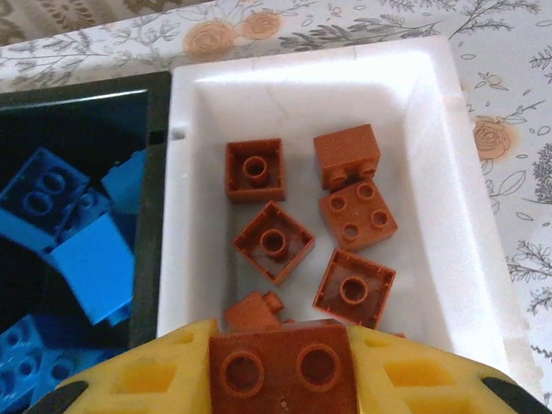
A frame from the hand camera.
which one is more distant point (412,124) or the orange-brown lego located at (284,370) Looks like point (412,124).
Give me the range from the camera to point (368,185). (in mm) Roughly 185 millimeters from the viewpoint.
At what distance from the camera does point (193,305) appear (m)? It's roughly 0.130 meters from the lens.
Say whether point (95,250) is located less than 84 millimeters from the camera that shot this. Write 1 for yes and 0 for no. 0
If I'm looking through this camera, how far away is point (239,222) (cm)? Estimated at 20.6 centimeters.
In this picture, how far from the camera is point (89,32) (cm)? Roughly 28.5 centimeters.
